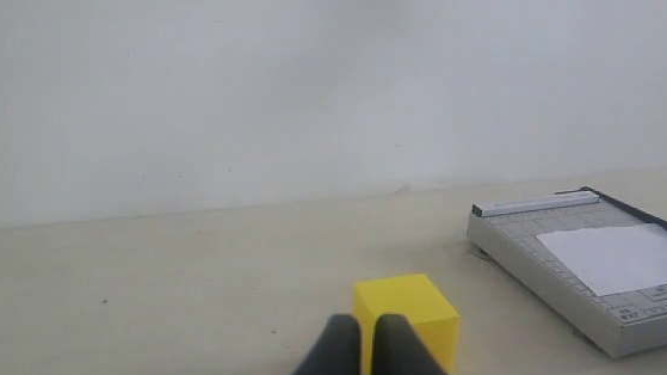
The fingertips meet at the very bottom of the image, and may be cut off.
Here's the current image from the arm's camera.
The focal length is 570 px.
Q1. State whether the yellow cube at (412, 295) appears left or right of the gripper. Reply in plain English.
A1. Relative to the gripper, the yellow cube at (412, 295) is on the right.

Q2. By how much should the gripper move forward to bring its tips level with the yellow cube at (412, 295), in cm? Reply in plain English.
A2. The remaining forward travel before the fingers are even with the yellow cube at (412, 295) is 27.8 centimeters.

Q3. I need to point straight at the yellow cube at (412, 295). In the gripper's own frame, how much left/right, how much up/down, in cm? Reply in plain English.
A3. Aligning the claw with the yellow cube at (412, 295) in the tool frame takes 3.7 centimeters right and 13.1 centimeters down.

